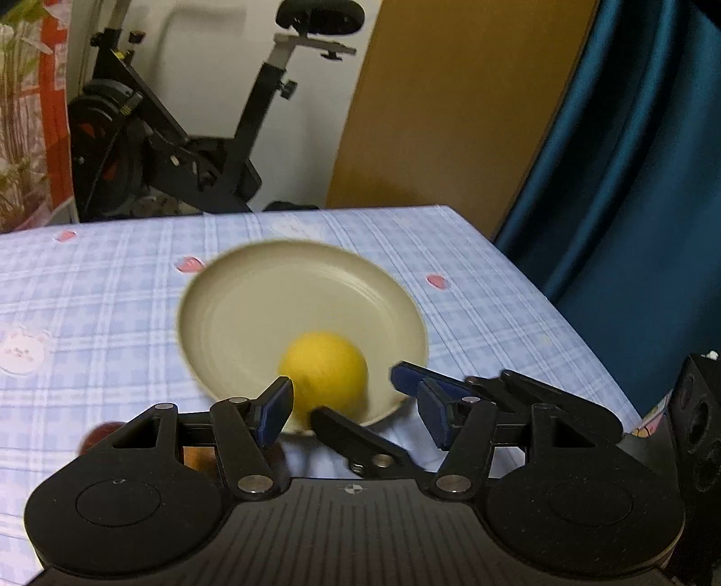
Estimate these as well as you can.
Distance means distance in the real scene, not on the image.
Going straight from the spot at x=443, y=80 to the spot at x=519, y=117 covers 134 millimetres.
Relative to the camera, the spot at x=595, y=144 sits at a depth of 395 millimetres.
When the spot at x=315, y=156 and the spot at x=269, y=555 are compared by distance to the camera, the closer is the spot at x=269, y=555.
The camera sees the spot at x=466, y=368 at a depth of 282 millimetres.
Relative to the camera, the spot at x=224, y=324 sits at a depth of 245 millimetres.
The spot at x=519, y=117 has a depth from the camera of 419 millimetres.
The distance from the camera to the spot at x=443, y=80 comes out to 399 millimetres.
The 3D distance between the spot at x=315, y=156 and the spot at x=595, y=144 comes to 897 millimetres.
